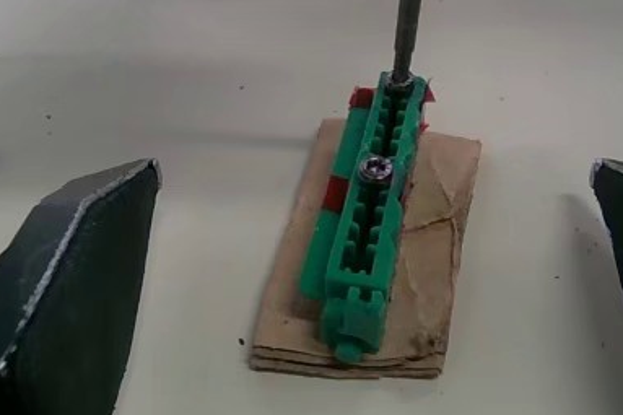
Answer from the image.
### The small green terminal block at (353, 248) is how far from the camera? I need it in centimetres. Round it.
Approximately 9 centimetres.

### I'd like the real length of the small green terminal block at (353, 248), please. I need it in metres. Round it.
Probably 0.04 metres.

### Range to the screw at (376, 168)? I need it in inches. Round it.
Estimated at 4 inches.

